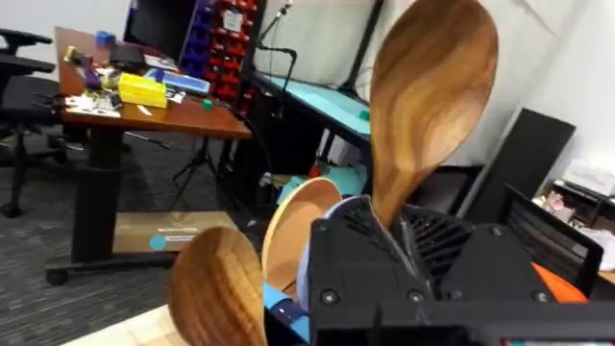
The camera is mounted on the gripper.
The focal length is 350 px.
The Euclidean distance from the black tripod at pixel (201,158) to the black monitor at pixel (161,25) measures 93.9 centimeters.
